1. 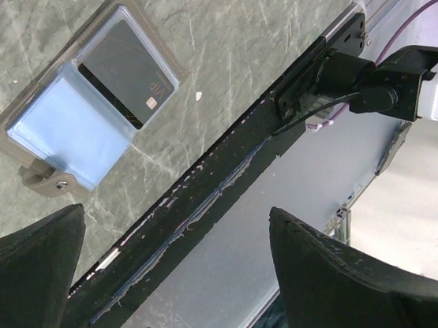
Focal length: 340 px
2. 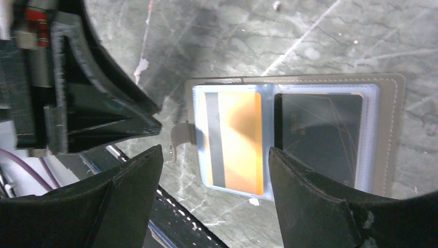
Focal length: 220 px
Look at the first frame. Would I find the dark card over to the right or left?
Left.
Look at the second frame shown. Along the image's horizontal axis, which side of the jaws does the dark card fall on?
Right.
